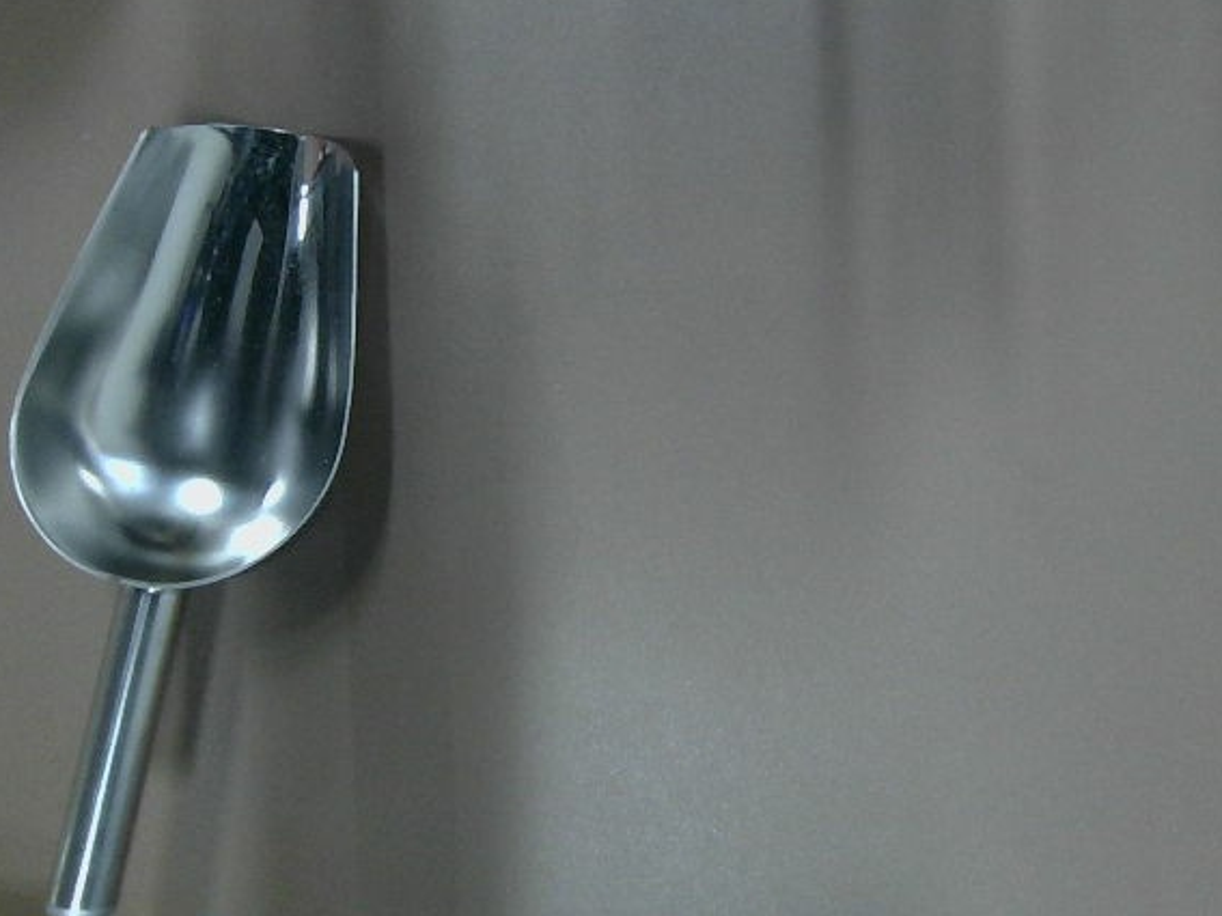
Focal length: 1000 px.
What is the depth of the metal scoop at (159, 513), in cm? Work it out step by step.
Real span ≈ 7.8 cm
Edge pixels: (11, 441), (257, 560)
Apparent span = √((257 − 11)² + (560 − 441)²) = 273 px
Distance = focal length × real span / apparent span = 1000 × 7.8 / 273 = 28.6 cm
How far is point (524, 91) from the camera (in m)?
0.33
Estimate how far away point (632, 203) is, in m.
0.33
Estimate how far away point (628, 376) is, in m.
0.33
